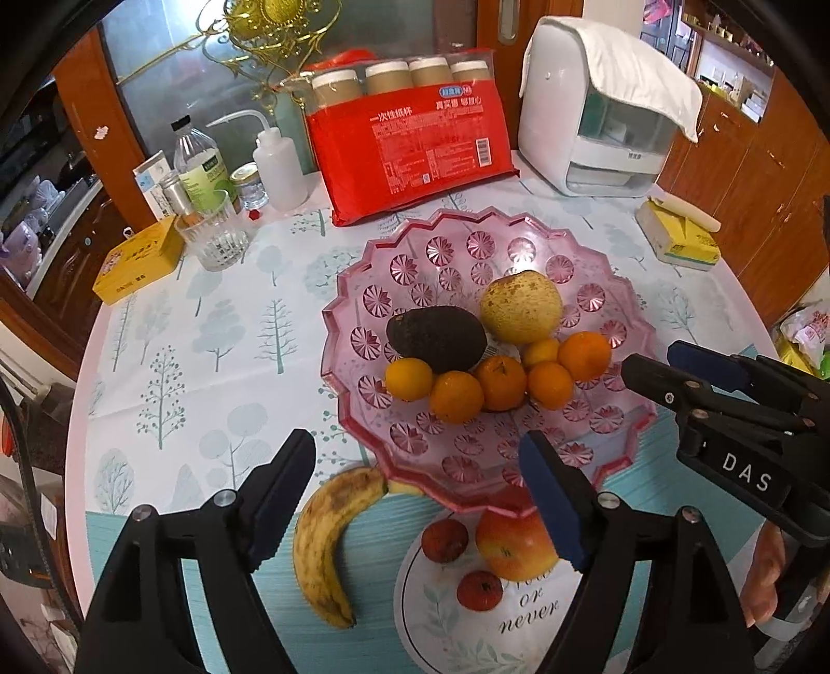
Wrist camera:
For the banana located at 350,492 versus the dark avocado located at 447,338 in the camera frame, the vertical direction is down.
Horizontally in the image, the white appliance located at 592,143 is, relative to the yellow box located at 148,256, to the right.
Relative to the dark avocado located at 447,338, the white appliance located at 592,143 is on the right in the image.
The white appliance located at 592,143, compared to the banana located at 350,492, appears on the right side in the image.
